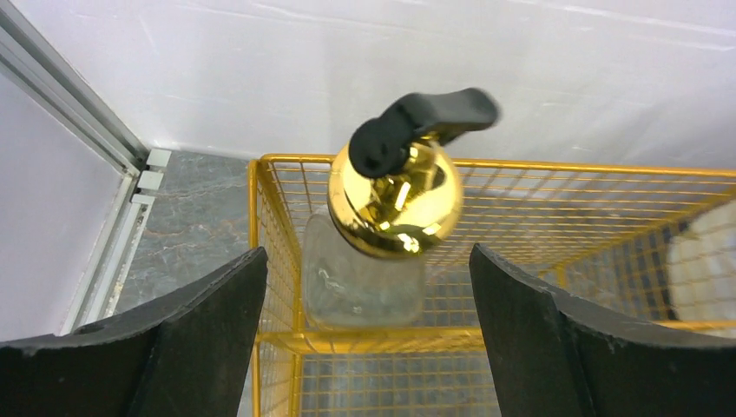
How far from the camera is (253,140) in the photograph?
1.318ft

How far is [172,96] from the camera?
13.62 inches

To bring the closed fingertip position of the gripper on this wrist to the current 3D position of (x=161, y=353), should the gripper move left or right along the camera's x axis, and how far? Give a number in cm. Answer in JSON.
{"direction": "left", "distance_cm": 4.0}

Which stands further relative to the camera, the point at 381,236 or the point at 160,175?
the point at 160,175

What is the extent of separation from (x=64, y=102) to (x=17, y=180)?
7.6 cm

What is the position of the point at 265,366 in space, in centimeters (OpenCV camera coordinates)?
(-5.6, 8.1, 19.0)

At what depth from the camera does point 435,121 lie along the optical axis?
67mm

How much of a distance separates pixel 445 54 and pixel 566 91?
100 millimetres

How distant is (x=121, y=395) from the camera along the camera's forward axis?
62 mm

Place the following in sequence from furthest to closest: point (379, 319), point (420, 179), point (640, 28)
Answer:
point (640, 28) > point (379, 319) > point (420, 179)

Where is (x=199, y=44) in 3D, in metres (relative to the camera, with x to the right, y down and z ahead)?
(-0.133, -0.125, 0.283)

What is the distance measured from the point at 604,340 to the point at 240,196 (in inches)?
15.36

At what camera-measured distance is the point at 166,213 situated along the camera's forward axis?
39.4 cm

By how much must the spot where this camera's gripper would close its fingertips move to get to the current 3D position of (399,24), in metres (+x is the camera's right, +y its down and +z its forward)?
(0.019, -0.141, 0.096)

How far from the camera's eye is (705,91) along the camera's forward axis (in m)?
0.27

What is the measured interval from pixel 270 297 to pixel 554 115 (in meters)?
0.26

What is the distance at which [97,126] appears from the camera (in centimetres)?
36.9

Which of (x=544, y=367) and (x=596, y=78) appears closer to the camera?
(x=544, y=367)

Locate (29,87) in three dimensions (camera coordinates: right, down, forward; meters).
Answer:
(-0.281, -0.099, 0.302)

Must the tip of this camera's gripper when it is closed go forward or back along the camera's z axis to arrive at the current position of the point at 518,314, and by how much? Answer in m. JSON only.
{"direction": "back", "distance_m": 0.048}

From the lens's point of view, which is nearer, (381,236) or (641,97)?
(381,236)

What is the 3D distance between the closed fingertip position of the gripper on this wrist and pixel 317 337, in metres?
0.05

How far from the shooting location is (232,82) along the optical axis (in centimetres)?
32.0

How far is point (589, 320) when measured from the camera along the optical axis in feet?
0.25

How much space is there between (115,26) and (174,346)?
296mm

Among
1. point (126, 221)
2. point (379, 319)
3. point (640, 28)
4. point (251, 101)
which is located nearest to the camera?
point (379, 319)

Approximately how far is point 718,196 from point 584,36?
4.86 inches
